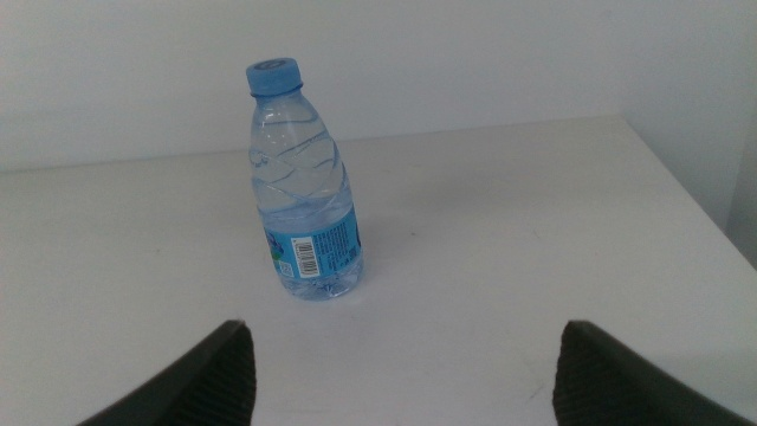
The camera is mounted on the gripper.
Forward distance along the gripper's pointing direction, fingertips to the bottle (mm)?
224 mm
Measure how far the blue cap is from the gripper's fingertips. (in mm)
235 mm
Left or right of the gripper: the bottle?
Left
